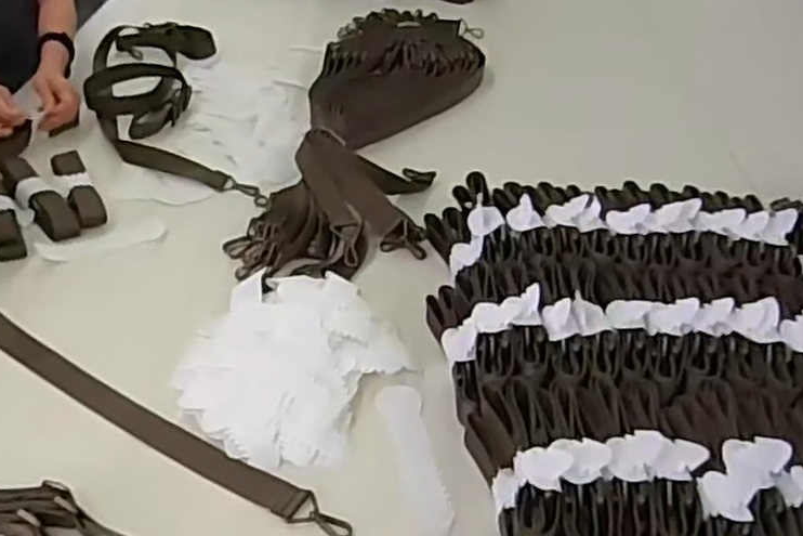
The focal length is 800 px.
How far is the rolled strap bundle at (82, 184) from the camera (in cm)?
116.0
